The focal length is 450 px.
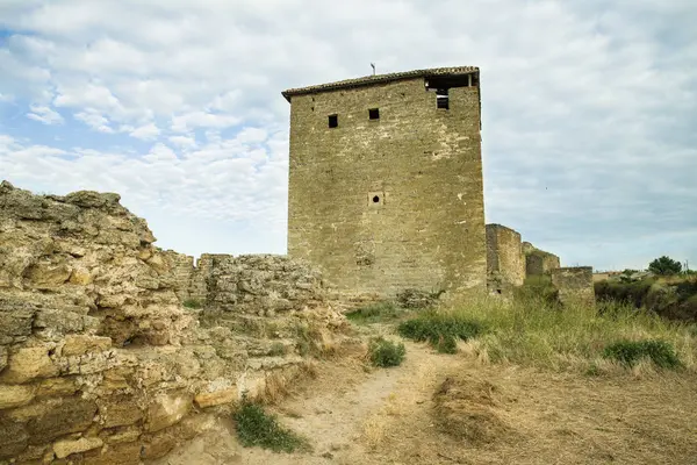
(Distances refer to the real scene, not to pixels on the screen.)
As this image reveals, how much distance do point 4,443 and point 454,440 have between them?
3.47 metres

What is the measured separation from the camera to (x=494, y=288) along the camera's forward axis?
578 inches

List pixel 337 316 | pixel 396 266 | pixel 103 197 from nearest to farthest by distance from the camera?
pixel 103 197 < pixel 337 316 < pixel 396 266

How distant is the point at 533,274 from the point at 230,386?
64.2ft

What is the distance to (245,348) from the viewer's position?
4980 mm

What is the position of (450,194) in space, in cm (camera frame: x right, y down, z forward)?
(311, -115, 1384)

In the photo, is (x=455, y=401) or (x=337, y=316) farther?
(x=337, y=316)

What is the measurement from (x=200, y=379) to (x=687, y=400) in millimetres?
5202

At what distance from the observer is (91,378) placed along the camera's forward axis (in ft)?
10.1

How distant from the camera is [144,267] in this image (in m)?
3.99

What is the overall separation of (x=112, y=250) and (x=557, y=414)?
465cm

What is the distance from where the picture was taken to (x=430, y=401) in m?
5.37

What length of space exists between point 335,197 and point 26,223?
462 inches

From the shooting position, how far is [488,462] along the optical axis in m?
3.77

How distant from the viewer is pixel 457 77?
14625mm

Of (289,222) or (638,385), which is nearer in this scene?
(638,385)

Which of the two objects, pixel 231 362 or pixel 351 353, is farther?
pixel 351 353

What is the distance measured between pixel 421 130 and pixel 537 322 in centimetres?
770

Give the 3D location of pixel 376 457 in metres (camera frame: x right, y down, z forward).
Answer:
(0.24, 1.91, 3.84)

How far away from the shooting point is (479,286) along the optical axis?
43.6ft

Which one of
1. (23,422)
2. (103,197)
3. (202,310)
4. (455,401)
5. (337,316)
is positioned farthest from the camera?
(337,316)

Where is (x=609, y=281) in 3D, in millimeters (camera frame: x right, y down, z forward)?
(10391, 1967, 18031)

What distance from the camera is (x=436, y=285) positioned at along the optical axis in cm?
1359
